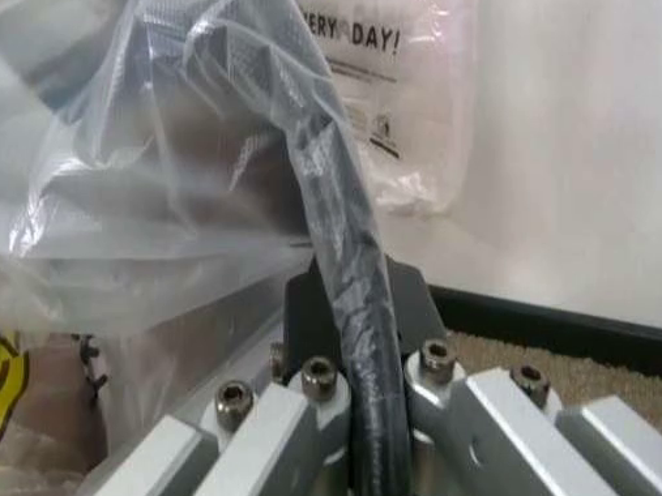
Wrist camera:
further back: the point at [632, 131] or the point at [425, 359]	The point at [632, 131]
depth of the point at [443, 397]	3.4 inches
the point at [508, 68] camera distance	14.9 inches
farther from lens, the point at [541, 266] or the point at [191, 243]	The point at [541, 266]
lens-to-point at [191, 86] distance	4.1 inches
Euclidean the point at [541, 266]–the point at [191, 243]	16.7 inches
